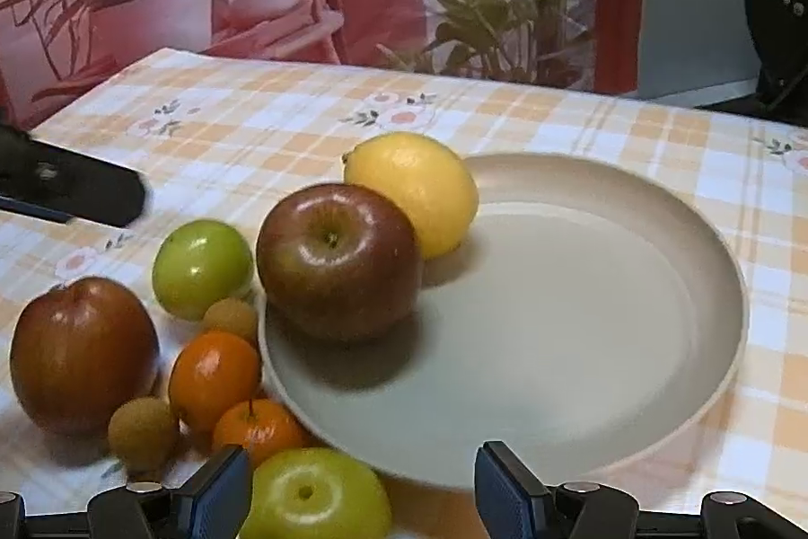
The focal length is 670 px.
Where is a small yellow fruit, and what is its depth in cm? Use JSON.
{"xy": [416, 172], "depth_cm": 28.2}
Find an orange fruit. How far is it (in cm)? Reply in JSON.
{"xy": [215, 375], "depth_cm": 24.6}
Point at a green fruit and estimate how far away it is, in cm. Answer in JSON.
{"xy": [320, 516], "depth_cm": 18.0}
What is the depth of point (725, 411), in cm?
22.2
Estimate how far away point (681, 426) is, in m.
0.191
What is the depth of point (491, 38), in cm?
86.1
